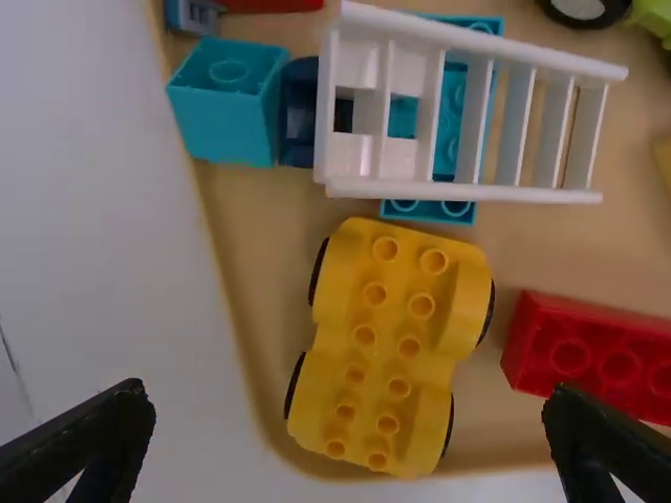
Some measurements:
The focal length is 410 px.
How far from the tips of my gripper is the brown tray located at <263, 224>, in m? Round it. Tell me briefly.
Roughly 0.09 m.
